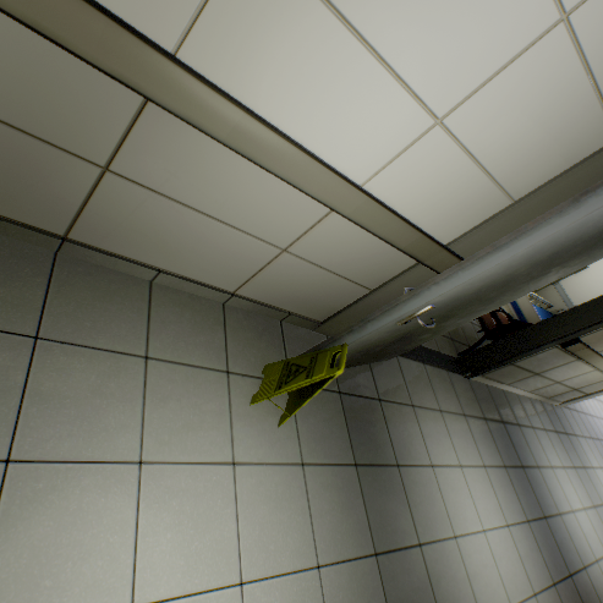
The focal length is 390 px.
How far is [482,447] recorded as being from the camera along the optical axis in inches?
165

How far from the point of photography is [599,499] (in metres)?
6.04

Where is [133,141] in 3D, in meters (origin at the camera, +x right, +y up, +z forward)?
(-0.66, 0.63, 1.48)

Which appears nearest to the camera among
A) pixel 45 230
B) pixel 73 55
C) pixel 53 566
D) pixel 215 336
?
pixel 73 55

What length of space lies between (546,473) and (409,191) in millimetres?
4746

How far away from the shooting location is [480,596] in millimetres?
2963

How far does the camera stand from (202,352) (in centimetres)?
224

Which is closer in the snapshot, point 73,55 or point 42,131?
point 73,55

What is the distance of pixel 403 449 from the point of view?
10.4 ft

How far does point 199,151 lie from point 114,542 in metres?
1.58

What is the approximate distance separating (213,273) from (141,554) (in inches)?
54.4

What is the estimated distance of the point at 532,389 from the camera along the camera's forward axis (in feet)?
19.2

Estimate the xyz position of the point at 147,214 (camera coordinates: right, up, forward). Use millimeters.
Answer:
(-739, 417, 1815)

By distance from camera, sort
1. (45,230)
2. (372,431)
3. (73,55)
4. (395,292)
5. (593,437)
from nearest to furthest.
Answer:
(73,55), (45,230), (395,292), (372,431), (593,437)

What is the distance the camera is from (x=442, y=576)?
2775 millimetres

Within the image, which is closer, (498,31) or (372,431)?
(498,31)

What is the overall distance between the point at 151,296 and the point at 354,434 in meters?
1.69

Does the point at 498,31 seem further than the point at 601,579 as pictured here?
No

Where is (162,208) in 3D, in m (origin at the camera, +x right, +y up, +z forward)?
(-0.66, 0.44, 1.80)

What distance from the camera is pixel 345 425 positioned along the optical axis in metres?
2.83

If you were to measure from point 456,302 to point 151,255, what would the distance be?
171 cm

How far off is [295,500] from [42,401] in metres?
1.39

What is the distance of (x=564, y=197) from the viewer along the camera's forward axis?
220 cm
